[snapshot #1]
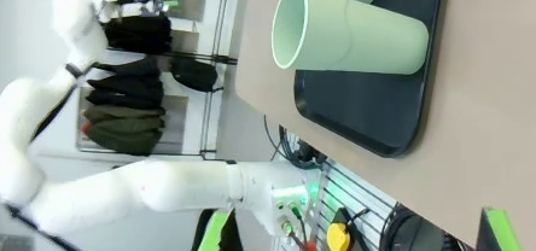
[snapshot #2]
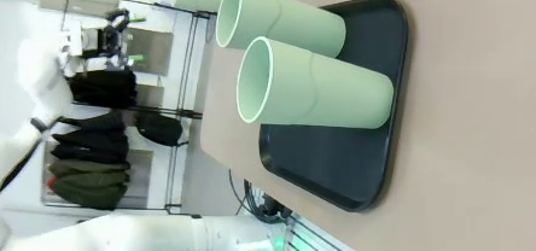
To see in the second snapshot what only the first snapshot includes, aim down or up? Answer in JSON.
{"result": "down"}
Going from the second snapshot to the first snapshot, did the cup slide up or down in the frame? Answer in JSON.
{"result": "up"}
